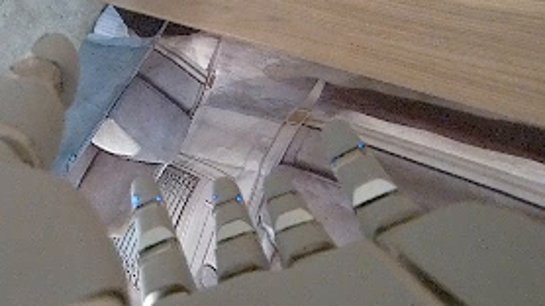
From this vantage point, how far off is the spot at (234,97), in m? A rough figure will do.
Roughly 0.68m.

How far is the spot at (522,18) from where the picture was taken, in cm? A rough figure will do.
Roughly 36cm.

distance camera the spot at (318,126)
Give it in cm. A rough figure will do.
Roughly 57cm.

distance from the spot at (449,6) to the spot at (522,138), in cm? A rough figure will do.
Roughly 17cm.

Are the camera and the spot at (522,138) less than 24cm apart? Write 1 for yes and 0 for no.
0

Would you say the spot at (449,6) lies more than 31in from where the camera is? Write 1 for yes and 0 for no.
0

